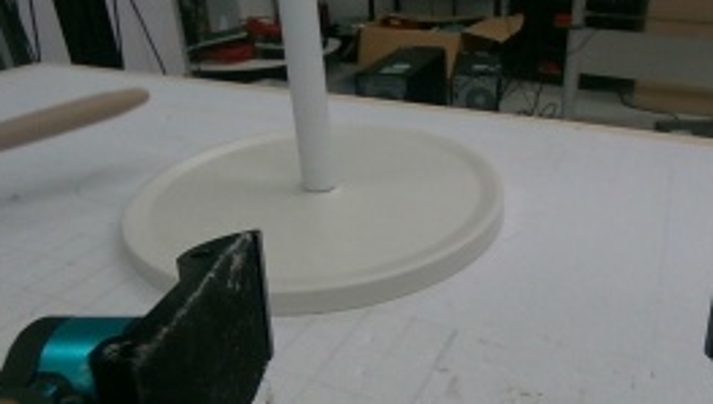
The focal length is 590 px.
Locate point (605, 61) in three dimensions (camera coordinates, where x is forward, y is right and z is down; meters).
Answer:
(1.931, 0.842, -0.478)

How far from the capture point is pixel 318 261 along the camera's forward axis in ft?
0.88

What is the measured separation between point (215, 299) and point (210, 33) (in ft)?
10.95

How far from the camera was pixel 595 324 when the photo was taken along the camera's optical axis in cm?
23.2

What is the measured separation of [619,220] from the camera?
0.31 m

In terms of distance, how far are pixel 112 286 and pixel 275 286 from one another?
8.4cm

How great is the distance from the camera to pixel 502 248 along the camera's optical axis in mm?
291

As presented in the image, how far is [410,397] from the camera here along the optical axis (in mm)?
204

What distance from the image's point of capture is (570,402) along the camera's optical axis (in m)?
0.20

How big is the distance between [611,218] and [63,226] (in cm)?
30.2

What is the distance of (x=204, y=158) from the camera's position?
0.39 m

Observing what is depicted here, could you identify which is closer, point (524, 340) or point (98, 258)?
point (524, 340)

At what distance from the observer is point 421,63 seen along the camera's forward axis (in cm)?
189.7

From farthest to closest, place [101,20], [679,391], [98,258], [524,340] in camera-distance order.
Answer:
1. [101,20]
2. [98,258]
3. [524,340]
4. [679,391]

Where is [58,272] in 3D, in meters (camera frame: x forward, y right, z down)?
(0.301, -0.142, 0.035)

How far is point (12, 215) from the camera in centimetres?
36.1

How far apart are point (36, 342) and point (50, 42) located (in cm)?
163.1

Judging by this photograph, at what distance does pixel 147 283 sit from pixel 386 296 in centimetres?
11.3

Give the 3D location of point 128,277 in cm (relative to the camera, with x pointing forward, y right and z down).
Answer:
(29.1, -10.6, 3.6)

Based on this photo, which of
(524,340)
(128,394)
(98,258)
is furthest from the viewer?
(98,258)

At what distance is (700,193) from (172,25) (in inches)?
99.27

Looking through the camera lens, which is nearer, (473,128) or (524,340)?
(524,340)
